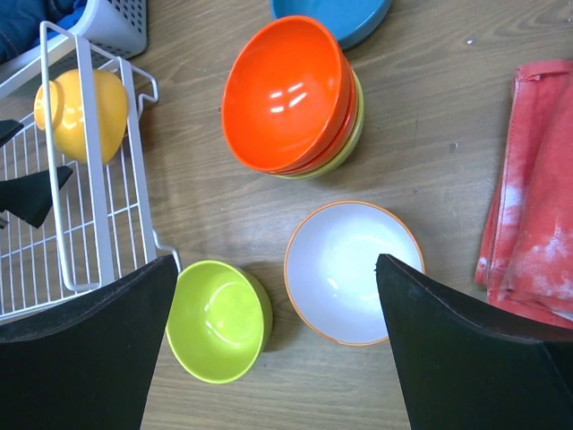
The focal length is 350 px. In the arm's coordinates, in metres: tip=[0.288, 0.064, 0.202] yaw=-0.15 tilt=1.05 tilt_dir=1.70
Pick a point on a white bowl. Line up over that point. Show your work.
White bowl: at (335, 248)
Going straight down, the gripper lands at: (371, 259)
Gap right in the image ≈ -0.031 m
Gap up in the image ≈ 0.010 m
Image right, in the arm's axes = (cos(yaw), sin(yaw)) = (cos(-0.15), sin(-0.15)) = (0.989, -0.149)
Image up, in the arm's axes = (-sin(yaw), cos(yaw)) = (0.149, 0.989)
Move = gap right * image right + gap up * image up = -0.031 * (0.989, -0.149) + 0.010 * (0.149, 0.989) = (-0.029, 0.015) m
New position = tip + move = (0.288, 0.064) + (-0.029, 0.015) = (0.259, 0.079) m
Length of the move = sqrt((-0.029)^2 + 0.015^2) = 0.033 m
Lined up to begin with (within 0.02 m)? 0.033 >= 0.02, so no
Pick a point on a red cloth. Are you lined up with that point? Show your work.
Red cloth: at (525, 255)
Going straight down, the gripper lands at: (371, 259)
Gap right in the image ≈ 0.108 m
Gap up in the image ≈ 0.002 m
Image right, in the arm's axes = (cos(yaw), sin(yaw)) = (cos(-0.15), sin(-0.15)) = (0.989, -0.149)
Image up, in the arm's axes = (-sin(yaw), cos(yaw)) = (0.149, 0.989)
Move = gap right * image right + gap up * image up = 0.108 * (0.989, -0.149) + 0.002 * (0.149, 0.989) = (0.107, -0.014) m
New position = tip + move = (0.288, 0.064) + (0.107, -0.014) = (0.395, 0.050) m
Length of the move = sqrt(0.107^2 + (-0.014)^2) = 0.108 m
Lined up (within 0.02 m)? 0.108 >= 0.02, so no
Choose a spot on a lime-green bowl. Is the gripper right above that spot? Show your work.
Lime-green bowl: at (219, 322)
Going straight down, the gripper lands at: (371, 259)
Gap right in the image ≈ -0.165 m
Gap up in the image ≈ -0.065 m
Image right, in the arm's axes = (cos(yaw), sin(yaw)) = (cos(-0.15), sin(-0.15)) = (0.989, -0.149)
Image up, in the arm's axes = (-sin(yaw), cos(yaw)) = (0.149, 0.989)
Move = gap right * image right + gap up * image up = -0.165 * (0.989, -0.149) + (-0.065) * (0.149, 0.989) = (-0.173, -0.040) m
New position = tip + move = (0.288, 0.064) + (-0.173, -0.040) = (0.115, 0.024) m
Length of the move = sqrt((-0.173)^2 + (-0.040)^2) = 0.178 m
Lined up (within 0.02 m)? 0.178 >= 0.02, so no
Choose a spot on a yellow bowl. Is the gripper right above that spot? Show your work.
Yellow bowl: at (359, 125)
Going straight down, the gripper lands at: (371, 259)
Gap right in the image ≈ 0.008 m (measured parallel to the ground, though from here the point appears left of the landing spot)
Gap up in the image ≈ 0.103 m
Image right, in the arm's axes = (cos(yaw), sin(yaw)) = (cos(-0.15), sin(-0.15)) = (0.989, -0.149)
Image up, in the arm's axes = (-sin(yaw), cos(yaw)) = (0.149, 0.989)
Move = gap right * image right + gap up * image up = 0.008 * (0.989, -0.149) + 0.103 * (0.149, 0.989) = (0.023, 0.101) m
New position = tip + move = (0.288, 0.064) + (0.023, 0.101) = (0.311, 0.165) m
Length of the move = sqrt(0.023^2 + 0.101^2) = 0.104 m
Lined up (within 0.02 m)? 0.104 >= 0.02, so no
